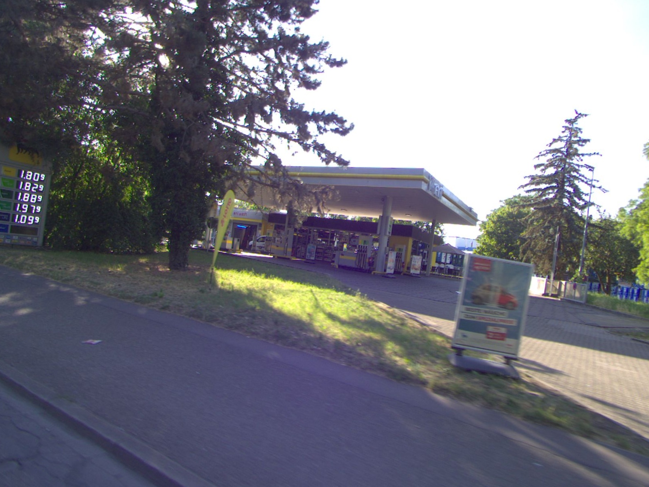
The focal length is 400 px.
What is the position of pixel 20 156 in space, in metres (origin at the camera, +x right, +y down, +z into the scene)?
(-10.84, -3.00, 15.05)

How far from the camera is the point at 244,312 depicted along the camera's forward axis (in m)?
7.48

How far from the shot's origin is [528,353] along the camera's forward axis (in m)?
7.41

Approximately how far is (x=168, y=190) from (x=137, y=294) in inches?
236

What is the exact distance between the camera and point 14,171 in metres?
14.9

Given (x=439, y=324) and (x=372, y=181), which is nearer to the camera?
(x=439, y=324)

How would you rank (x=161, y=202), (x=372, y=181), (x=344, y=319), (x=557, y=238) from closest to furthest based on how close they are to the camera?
(x=344, y=319) → (x=161, y=202) → (x=372, y=181) → (x=557, y=238)

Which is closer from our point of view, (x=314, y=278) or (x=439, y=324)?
(x=439, y=324)

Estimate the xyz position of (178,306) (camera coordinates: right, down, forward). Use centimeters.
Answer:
(-268, 112, 755)

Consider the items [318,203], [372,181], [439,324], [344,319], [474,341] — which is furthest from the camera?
[372,181]

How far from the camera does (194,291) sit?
927 centimetres

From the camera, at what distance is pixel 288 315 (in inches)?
297

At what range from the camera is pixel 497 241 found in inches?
1959

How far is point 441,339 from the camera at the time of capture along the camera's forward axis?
7103mm

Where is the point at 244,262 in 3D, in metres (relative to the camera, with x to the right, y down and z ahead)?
(-3.78, 0.89, 19.28)

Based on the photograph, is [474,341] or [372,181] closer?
[474,341]

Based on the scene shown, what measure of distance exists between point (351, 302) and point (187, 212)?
6.03m

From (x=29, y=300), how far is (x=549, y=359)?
921 centimetres

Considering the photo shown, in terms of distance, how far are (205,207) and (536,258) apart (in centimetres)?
2360

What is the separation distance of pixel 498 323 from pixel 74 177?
18.0 metres

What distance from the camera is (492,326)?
210 inches

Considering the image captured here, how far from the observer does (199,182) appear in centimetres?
1348

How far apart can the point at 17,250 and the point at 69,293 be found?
9.31 meters
